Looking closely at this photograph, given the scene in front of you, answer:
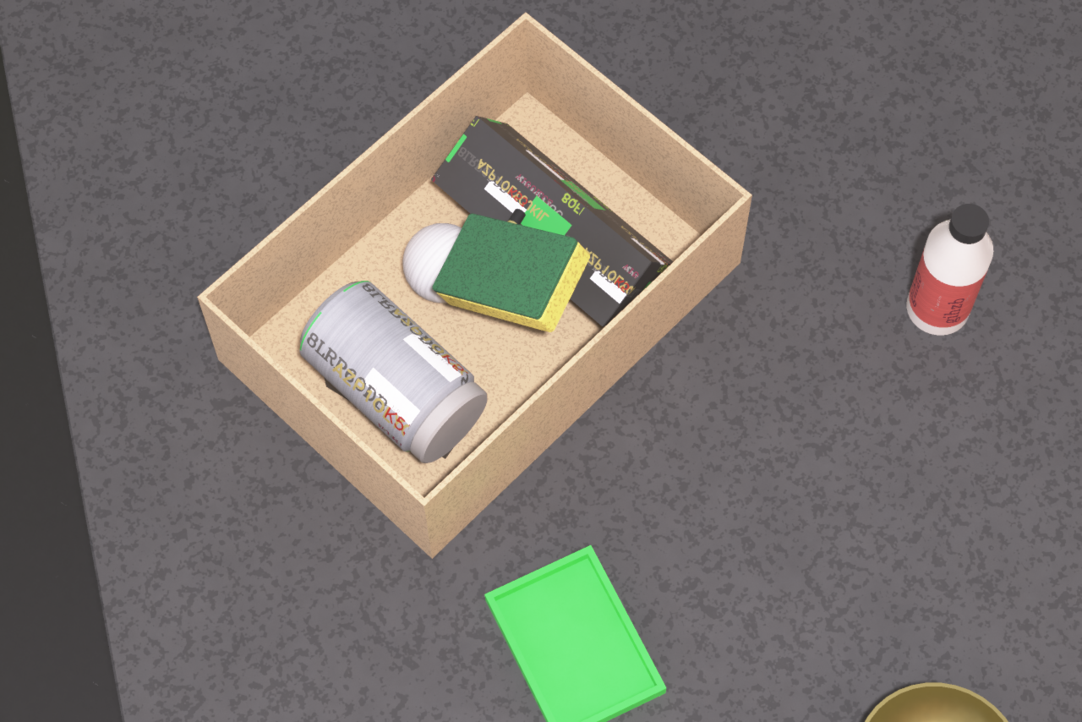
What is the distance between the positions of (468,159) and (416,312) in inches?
5.51

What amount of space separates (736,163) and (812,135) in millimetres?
75

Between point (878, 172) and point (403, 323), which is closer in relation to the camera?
point (403, 323)

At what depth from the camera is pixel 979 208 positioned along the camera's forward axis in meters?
1.700

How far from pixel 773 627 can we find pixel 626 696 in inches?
5.22

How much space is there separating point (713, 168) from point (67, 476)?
1067 millimetres

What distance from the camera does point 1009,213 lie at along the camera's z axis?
6.154 feet

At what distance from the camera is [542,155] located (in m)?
1.847

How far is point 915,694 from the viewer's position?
1.661 meters

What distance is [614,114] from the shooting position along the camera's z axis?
1824 millimetres

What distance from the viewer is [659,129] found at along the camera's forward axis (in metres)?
1.779

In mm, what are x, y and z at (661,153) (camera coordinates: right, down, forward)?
(103, -177, 1809)

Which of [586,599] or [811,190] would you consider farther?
[811,190]

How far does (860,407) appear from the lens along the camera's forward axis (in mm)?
1797

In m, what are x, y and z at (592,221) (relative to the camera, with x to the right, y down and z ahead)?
(0.043, -0.117, 1.768)

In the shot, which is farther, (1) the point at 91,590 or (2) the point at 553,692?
(1) the point at 91,590

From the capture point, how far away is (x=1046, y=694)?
1691 millimetres
